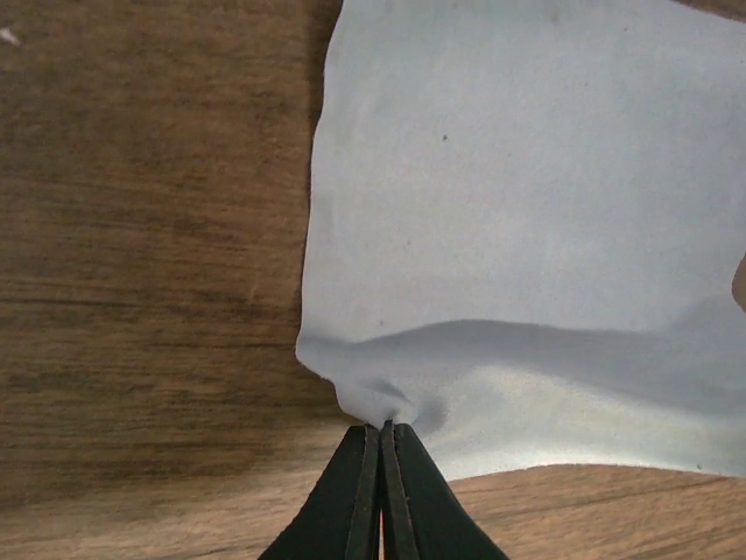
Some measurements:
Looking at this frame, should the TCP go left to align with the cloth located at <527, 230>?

Nope.

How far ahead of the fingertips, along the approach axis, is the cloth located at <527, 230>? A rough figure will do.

That'd be 4 centimetres.

